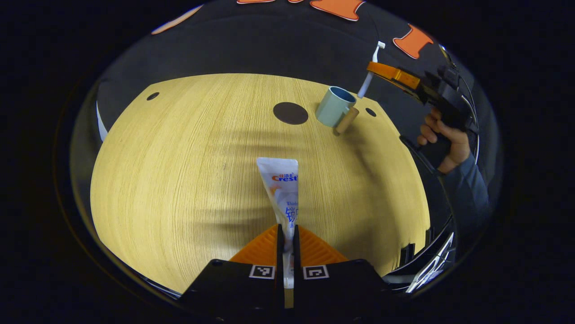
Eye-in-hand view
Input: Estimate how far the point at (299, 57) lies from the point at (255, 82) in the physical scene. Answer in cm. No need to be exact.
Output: 18
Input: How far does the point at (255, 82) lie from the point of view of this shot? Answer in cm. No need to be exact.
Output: 40
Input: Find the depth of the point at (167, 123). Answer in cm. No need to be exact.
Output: 27
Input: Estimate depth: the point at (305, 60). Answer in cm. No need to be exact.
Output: 37
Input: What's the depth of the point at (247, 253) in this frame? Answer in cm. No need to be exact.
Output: 8
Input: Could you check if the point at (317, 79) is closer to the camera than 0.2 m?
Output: No.
